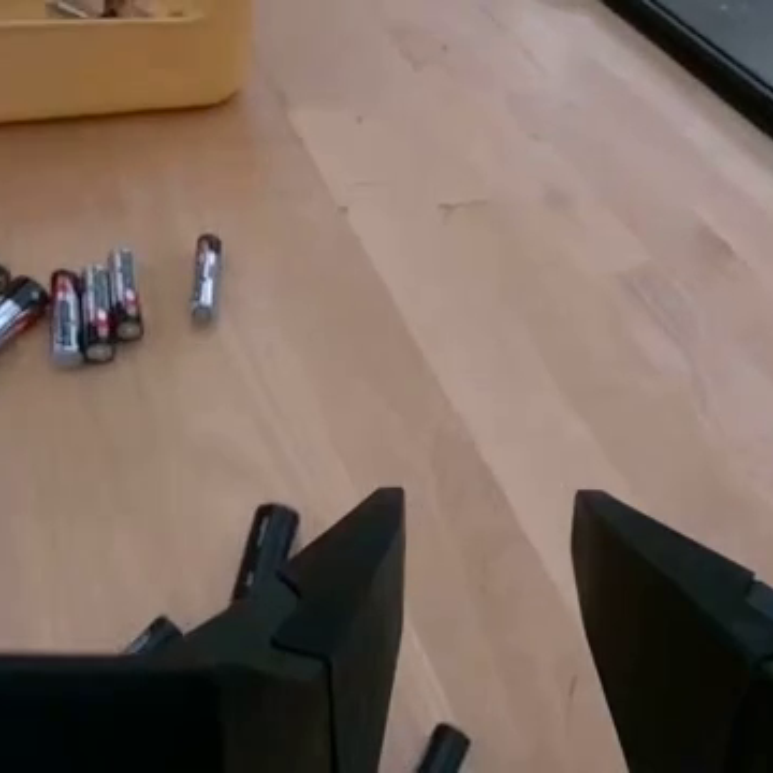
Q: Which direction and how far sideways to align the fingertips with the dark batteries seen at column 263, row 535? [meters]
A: Left 0.058 m.
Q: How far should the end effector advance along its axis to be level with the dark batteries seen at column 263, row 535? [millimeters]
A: 80 mm.
